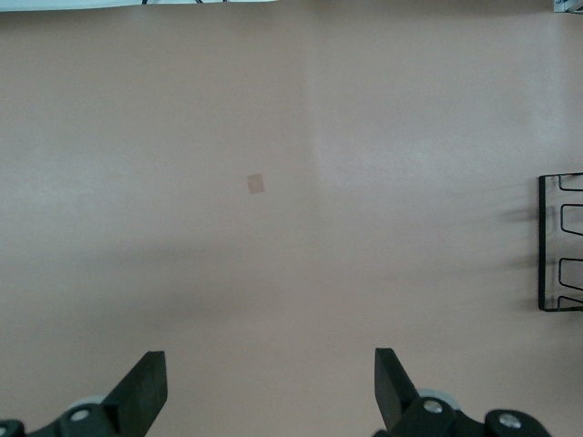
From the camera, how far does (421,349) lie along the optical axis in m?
0.588

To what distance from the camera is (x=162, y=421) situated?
1.923ft

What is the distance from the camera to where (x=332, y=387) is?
1.931 ft

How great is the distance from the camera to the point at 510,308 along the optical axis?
1.924ft

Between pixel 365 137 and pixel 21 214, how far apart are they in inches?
22.18

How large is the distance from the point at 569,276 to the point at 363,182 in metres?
0.383

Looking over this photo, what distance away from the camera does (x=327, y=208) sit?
0.569 meters

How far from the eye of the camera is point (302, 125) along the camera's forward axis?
560mm

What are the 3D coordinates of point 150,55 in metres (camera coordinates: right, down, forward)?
(-0.224, -0.260, 0.547)

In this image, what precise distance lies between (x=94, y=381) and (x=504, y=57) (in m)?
0.849

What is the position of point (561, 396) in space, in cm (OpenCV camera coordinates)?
(45.6, 29.7, 59.8)

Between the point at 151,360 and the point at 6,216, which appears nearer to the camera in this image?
the point at 151,360

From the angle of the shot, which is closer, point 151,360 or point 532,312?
point 151,360

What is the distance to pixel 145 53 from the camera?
1.794 ft

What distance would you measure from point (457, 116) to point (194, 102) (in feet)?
1.378

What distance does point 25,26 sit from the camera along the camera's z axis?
0.540 metres
